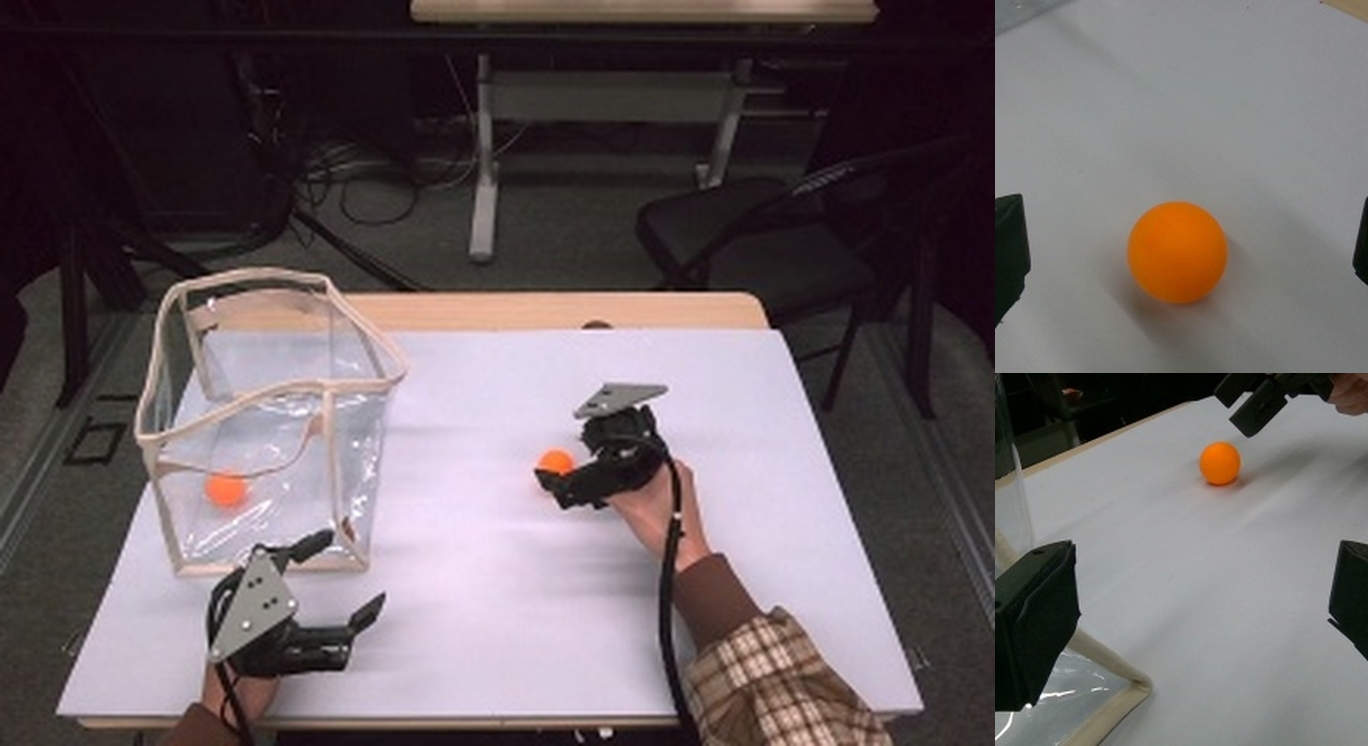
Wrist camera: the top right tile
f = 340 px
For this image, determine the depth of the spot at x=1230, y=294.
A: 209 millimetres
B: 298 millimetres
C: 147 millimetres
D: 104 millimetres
C
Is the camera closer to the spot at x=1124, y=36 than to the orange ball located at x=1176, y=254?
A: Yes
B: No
B
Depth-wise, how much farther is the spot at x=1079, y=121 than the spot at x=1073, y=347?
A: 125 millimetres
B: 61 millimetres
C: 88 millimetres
B
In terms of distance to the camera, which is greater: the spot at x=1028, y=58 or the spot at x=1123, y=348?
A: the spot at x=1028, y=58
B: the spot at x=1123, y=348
A
